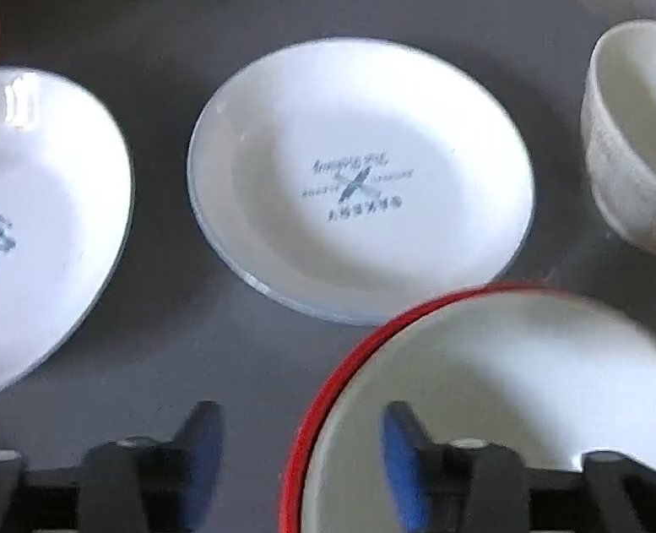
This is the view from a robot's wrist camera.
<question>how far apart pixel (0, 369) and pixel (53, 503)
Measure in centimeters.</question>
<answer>20.4 centimeters</answer>
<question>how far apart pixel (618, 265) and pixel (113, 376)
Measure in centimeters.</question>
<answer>27.2 centimeters</answer>
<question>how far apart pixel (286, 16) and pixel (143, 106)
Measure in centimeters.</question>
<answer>11.9 centimeters</answer>
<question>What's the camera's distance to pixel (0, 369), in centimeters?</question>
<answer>25.8 centimeters from the camera.</answer>
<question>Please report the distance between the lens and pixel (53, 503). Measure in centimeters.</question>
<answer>Somewhere near 8.6 centimeters.</answer>
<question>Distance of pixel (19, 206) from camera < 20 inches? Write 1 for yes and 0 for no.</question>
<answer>1</answer>
